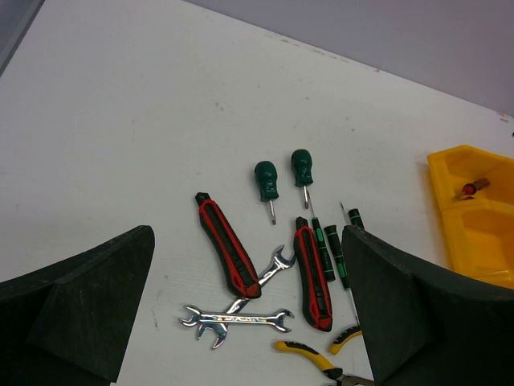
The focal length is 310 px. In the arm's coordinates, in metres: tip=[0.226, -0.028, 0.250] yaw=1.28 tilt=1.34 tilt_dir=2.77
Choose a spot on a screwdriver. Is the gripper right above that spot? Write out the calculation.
Screwdriver: at (265, 170)
Spot straight below the gripper: (184, 301)
Error right in the picture ~ 0.096 m
Error up in the picture ~ 0.183 m
Picture right, in the arm's axes = (cos(yaw), sin(yaw)) = (cos(1.28), sin(1.28)) = (0.287, 0.958)
Picture up, in the arm's axes = (-sin(yaw), cos(yaw)) = (-0.958, 0.287)
Move = error right * picture right + error up * picture up = 0.096 * (0.287, 0.958) + 0.183 * (-0.958, 0.287) = (-0.148, 0.144) m
New position = tip + move = (0.226, -0.028) + (-0.148, 0.144) = (0.078, 0.116) m
Distance to move = sqrt((-0.148)**2 + 0.144**2) = 0.206 m
Lined up (within 0.02 m)? 0.206 >= 0.02, so no
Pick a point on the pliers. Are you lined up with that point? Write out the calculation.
Pliers: at (334, 373)
Spot straight below the gripper: (184, 301)
Error right in the picture ~ 0.191 m
Error up in the picture ~ -0.082 m
Picture right, in the arm's axes = (cos(yaw), sin(yaw)) = (cos(1.28), sin(1.28)) = (0.287, 0.958)
Picture up, in the arm's axes = (-sin(yaw), cos(yaw)) = (-0.958, 0.287)
Move = error right * picture right + error up * picture up = 0.191 * (0.287, 0.958) + (-0.082) * (-0.958, 0.287) = (0.133, 0.159) m
New position = tip + move = (0.226, -0.028) + (0.133, 0.159) = (0.359, 0.131) m
Distance to move = sqrt(0.133**2 + 0.159**2) = 0.207 m
Lined up (within 0.02 m)? 0.207 >= 0.02, so no
